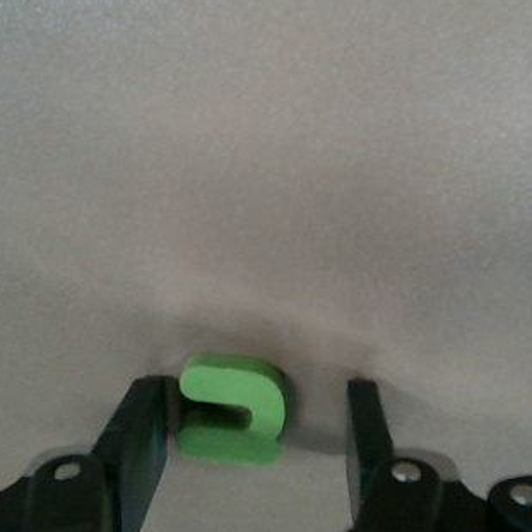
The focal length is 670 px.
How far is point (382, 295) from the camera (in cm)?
15.2
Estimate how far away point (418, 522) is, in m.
0.099
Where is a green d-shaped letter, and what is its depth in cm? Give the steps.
Pixel: (238, 423)
Edges: (231, 462), (234, 354)
Size in pixels = √((234 − 231)² + (462 − 354)²) = 108 px
Real size ≈ 2.5 cm
Depth = focal length × real size / size in pixels = 670 × 2.5 / 108 = 15.5 cm
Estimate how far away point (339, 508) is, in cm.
16.0
